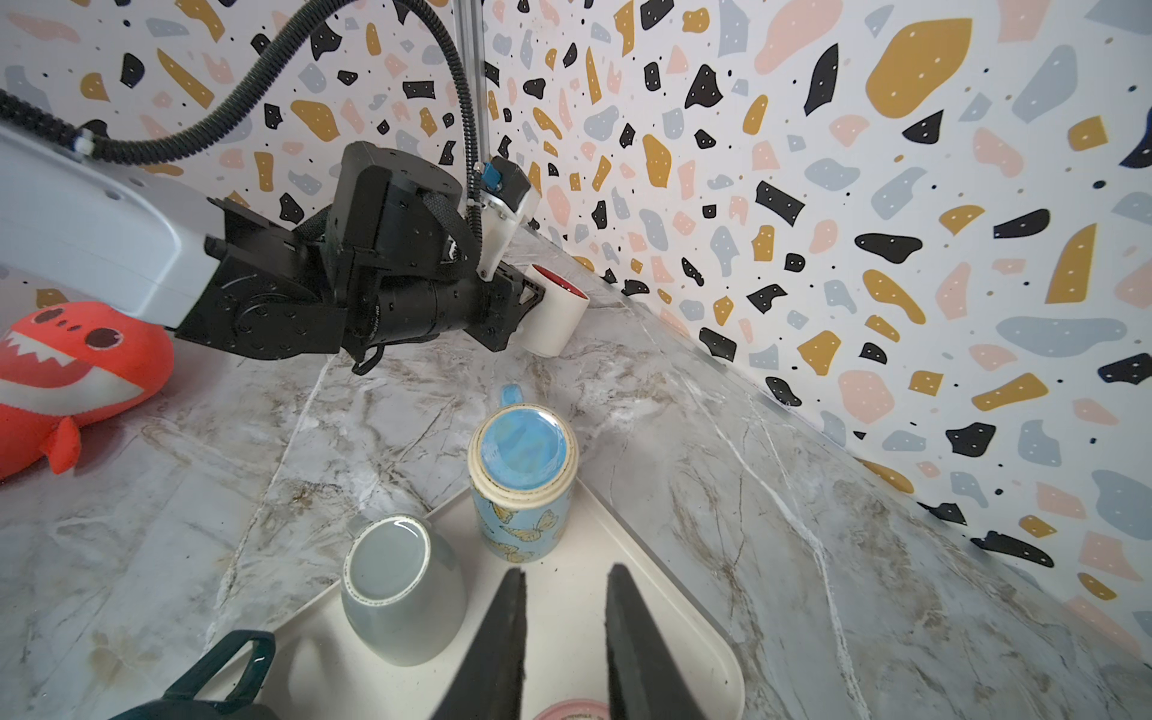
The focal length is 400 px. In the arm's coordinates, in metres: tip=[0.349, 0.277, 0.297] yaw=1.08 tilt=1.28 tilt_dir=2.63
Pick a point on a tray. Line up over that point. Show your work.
Tray: at (686, 629)
Where the gripper would land: below the picture
Offset right in the picture: about 0.122 m
Offset up in the picture: about 0.066 m
Picture right, in the arm's axes = (cos(yaw), sin(yaw)) = (cos(1.08), sin(1.08)) = (0.471, 0.882)
Picture up, in the arm's axes = (-sin(yaw), cos(yaw)) = (-0.882, 0.471)
Move = offset right * picture right + offset up * picture up = 0.122 * (0.471, 0.882) + 0.066 * (-0.882, 0.471) = (-0.001, 0.139) m
Target = tip + move = (0.349, 0.277) + (-0.001, 0.139) = (0.348, 0.416) m
Distance to move = sqrt((-0.001)^2 + 0.139^2) = 0.139 m
Already lined up (within 0.02 m)? 0.139 >= 0.02, so no
